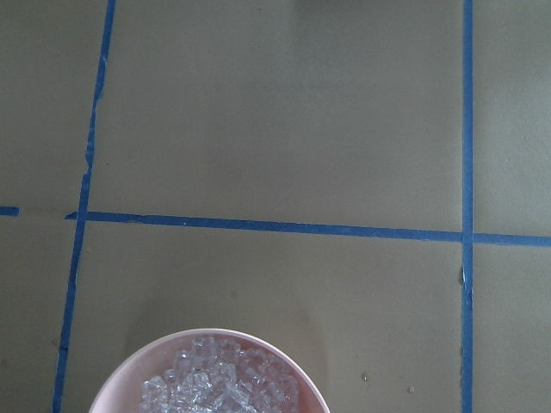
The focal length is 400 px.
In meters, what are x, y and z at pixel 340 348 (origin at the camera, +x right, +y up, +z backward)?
(0.064, -0.143, -0.397)

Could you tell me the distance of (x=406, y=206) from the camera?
41.2cm

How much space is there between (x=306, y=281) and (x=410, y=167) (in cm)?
16.1

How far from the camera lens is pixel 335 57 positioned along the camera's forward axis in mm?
437

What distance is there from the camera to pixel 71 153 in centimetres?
44.2

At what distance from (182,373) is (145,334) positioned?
0.244 ft

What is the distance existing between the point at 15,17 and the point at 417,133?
485 millimetres

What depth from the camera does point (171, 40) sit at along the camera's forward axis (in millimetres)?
452

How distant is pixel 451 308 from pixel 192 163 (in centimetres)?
30.6

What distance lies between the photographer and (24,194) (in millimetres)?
439

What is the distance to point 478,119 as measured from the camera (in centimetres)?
41.9

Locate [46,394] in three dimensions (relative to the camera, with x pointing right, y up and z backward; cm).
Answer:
(-23.7, -19.5, -40.8)

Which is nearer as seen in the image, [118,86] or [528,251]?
[528,251]

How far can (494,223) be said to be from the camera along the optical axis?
40.4 centimetres

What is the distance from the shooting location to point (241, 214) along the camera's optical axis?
16.58 inches

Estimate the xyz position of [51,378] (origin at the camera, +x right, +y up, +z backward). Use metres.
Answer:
(-0.233, -0.179, -0.410)

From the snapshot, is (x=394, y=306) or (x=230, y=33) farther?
(x=230, y=33)

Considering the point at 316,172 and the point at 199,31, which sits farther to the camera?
the point at 199,31

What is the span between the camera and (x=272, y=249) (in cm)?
41.4

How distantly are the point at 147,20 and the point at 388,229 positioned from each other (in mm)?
359

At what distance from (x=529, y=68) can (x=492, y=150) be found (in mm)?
100
